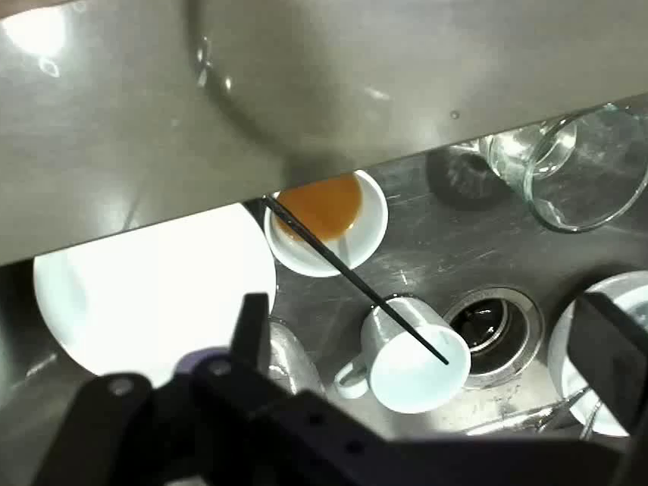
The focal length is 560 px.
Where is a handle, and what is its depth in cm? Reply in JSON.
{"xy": [351, 390], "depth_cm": 51.2}
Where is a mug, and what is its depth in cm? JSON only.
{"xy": [395, 370], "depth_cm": 49.9}
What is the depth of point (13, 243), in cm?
25.4
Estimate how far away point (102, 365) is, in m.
0.43
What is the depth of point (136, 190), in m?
0.25
